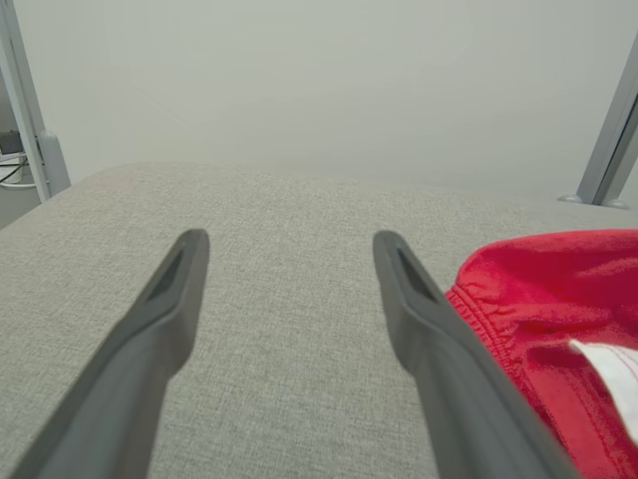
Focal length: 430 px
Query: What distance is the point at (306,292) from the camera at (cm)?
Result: 27.5 cm
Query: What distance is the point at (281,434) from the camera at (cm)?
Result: 19.8 cm
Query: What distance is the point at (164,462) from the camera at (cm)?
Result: 18.7 cm
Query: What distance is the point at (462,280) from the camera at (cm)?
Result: 22.1 cm
